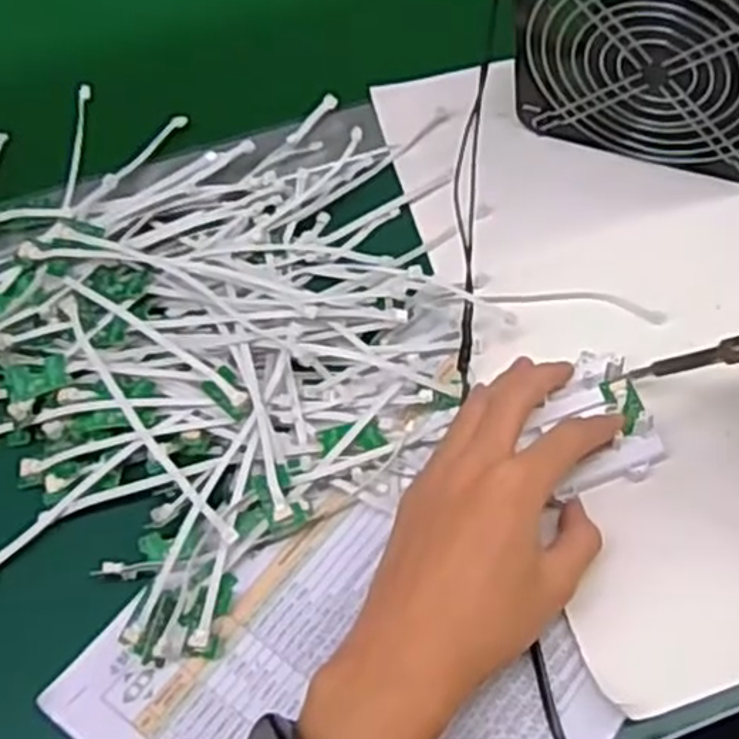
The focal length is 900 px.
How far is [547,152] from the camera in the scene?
513mm

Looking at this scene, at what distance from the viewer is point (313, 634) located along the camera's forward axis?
412 millimetres

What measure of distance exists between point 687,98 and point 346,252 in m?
0.20

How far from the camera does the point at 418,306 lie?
477 millimetres

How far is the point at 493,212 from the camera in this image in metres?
0.50

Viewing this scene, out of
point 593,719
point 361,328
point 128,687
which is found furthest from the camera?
point 361,328

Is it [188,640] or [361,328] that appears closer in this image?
[188,640]

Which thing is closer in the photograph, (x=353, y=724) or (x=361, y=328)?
(x=353, y=724)

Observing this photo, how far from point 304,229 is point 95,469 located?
0.17 m

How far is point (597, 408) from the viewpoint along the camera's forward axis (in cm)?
42.8

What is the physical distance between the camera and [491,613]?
34.3 centimetres

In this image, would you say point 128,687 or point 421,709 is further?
point 128,687

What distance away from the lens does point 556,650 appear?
0.39 meters

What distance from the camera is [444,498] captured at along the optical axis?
374 mm

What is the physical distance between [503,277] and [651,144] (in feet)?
0.37

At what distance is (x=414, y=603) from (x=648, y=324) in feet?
0.67

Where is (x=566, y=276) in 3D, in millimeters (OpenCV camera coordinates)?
(109, -50, 478)

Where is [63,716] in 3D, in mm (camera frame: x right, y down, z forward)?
(-126, 149, 409)

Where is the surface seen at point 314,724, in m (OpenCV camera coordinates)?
(-0.019, 0.135, 0.346)

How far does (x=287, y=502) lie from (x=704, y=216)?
0.896ft

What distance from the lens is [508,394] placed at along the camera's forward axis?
40.7 centimetres

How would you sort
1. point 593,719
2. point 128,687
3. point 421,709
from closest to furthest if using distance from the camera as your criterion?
point 421,709
point 593,719
point 128,687

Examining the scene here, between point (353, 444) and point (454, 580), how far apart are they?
4.33 inches
